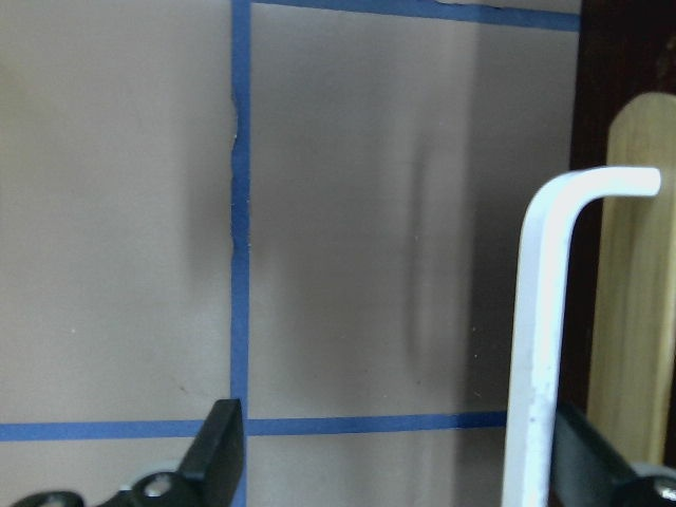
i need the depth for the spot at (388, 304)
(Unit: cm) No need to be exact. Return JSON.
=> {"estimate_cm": 29}
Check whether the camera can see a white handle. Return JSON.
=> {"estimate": true}
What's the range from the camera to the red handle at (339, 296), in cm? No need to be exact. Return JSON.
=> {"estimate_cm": null}
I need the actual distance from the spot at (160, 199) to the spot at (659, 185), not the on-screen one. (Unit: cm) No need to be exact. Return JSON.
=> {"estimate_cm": 23}
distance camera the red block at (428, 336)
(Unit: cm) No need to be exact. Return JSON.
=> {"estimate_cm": null}
